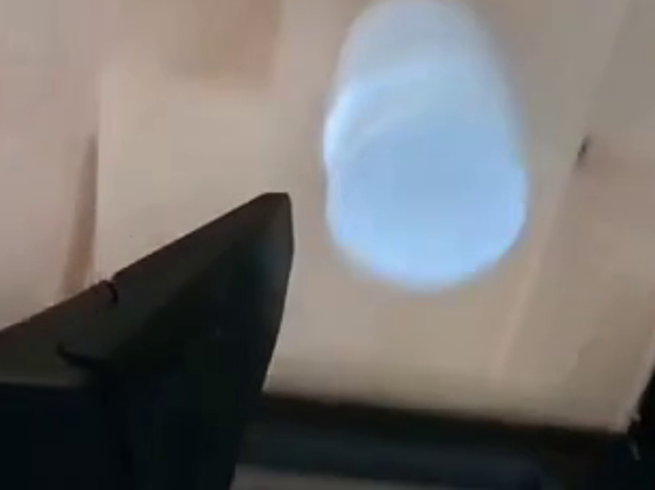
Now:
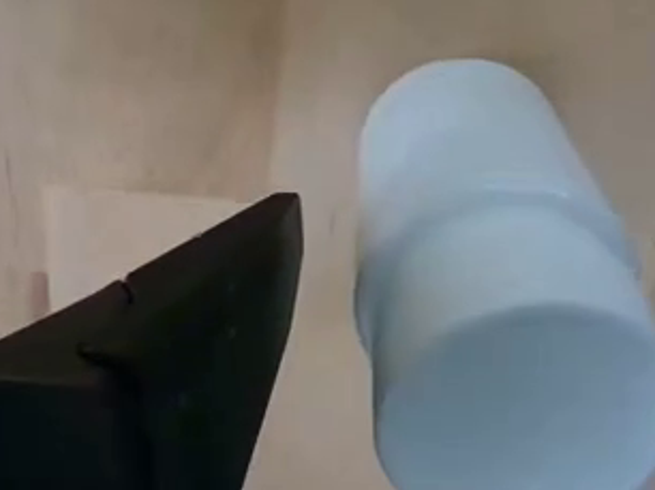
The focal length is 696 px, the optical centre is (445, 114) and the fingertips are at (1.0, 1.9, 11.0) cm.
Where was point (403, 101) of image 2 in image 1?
[373, 29]
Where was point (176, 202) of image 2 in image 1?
[203, 84]
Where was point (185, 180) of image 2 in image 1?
[210, 68]
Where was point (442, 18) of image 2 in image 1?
out of view
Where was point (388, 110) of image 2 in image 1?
[363, 30]
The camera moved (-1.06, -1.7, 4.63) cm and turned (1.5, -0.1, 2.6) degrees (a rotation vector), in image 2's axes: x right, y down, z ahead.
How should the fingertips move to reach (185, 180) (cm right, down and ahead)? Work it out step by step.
Same point in image 1: (210, 68)
Lens distortion: small
Corrected for the turn = (210, 68) rotated by (-1.5, 0.1, -2.6) degrees = (210, 97)
Parallax in y = 97 - 180 = -83 px
Pixels from centre = 97 - 114 = -17 px
Depth = (focal length * move down - pixels from centre * move ahead) / parallax = (696 * (-1.7) - (-17) * 4.63) / (-83) = (-1183.2 - (-78.71)) / (-83) = -1104.49 / (-83) = 13.3 cm
Right of the camera = (x - centre x) * depth / focal length = (185 - 445) * 13.3 / 696 = -5.0 cm
Down from the camera = (y - centre y) * depth / focal length = (180 - 114) * 13.3 / 696 = 1.3 cm
Offset = (right, down, depth) - fingertips = (-5.0, 1.3, 13.3) - (1.0, 1.9, 11.0) = (-6.0, -0.6, 2.3) cm
Between the fingers? no
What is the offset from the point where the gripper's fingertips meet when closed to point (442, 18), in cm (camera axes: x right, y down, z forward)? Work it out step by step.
Same point in image 1: out of view, so can't triangulate
Estimated depth: about 13.5 cm
Right of the camera = (x - centre x) * depth / focal length = (442 - 445) * 13.5 / 696 = -0.1 cm
Down from the camera = (y - centre y) * depth / focal length = (18 - 114) * 13.5 / 696 = -1.9 cm
Offset = (right, down, depth) - fingertips = (-0.1, -1.9, 13.5) - (1.0, 1.9, 11.0) = (-1.1, -3.8, 2.5) cm
Between the fingers? no
